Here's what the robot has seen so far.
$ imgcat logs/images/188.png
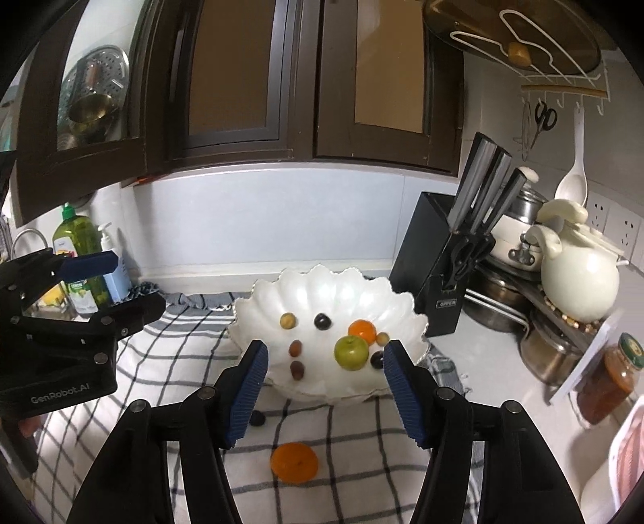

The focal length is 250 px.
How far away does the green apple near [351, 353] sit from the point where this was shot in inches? In camera coordinates, the green apple near [351, 353] has a depth of 12.3 in.
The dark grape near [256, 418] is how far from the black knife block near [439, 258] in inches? The Euclidean distance from the black knife block near [439, 258] to the dark grape near [256, 418] measures 12.6 in.
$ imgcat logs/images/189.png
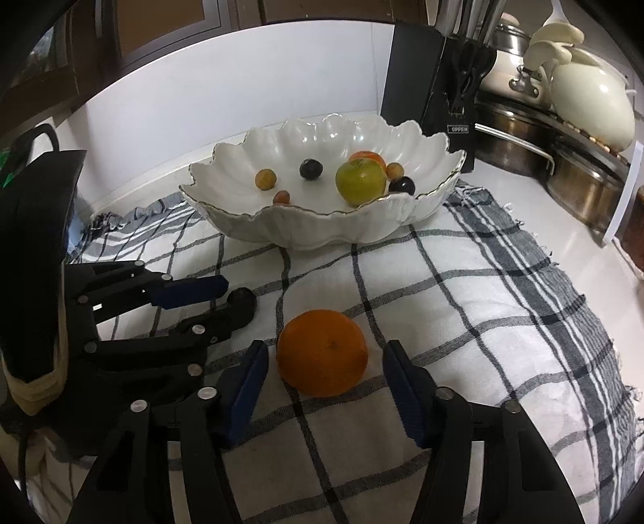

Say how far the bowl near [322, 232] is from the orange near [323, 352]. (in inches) The vector from the bowl near [322, 232] to the orange near [323, 352] has a length of 3.0 in.
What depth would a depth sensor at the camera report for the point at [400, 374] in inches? From the viewpoint of this photo, the point at [400, 374] is 3.6 in away.
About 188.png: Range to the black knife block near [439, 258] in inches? The z-distance from the camera to the black knife block near [439, 258] is 12.9 in.
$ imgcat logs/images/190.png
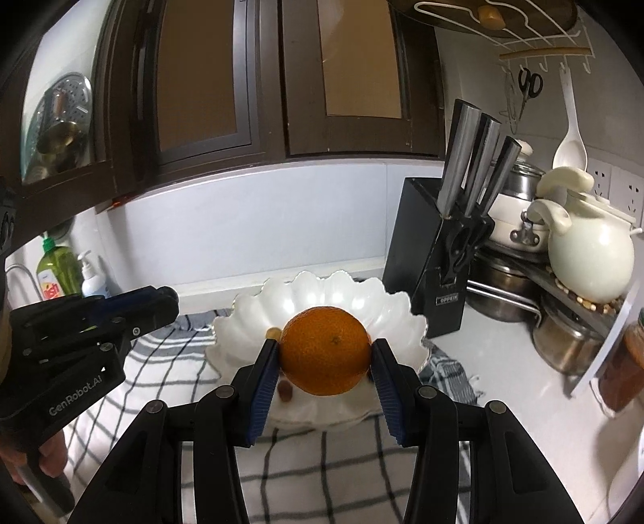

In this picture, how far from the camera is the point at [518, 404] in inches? Looking through the camera, the point at [518, 404] is about 8.7 in away.
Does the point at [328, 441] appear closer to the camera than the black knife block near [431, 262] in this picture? Yep
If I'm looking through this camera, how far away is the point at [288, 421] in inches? Looking through the camera, the point at [288, 421] is about 7.6 in away.
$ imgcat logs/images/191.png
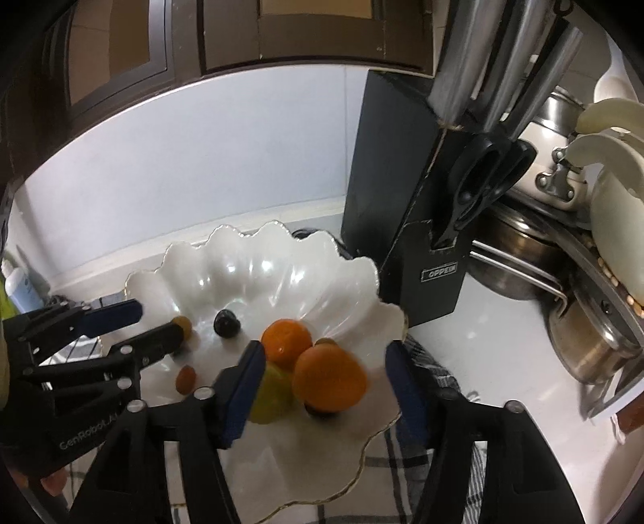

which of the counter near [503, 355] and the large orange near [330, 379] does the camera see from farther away From the camera's viewpoint, the farther of the counter near [503, 355] and the large orange near [330, 379] is the counter.
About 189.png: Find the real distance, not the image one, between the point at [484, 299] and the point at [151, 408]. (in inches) The estimated distance from the point at [151, 408] to the point at [484, 299] is 8.1 in.
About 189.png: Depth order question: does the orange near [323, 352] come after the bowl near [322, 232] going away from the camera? Nope
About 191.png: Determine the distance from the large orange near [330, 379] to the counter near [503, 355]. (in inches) In the real scene, the large orange near [330, 379] and the counter near [503, 355] are separated by 8.1 in, point to point.
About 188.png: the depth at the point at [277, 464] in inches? Seen from the camera, the point at [277, 464] lies at a depth of 7.4 in.
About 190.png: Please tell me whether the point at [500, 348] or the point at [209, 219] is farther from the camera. Of the pair the point at [500, 348] and the point at [209, 219], the one farther out is the point at [209, 219].
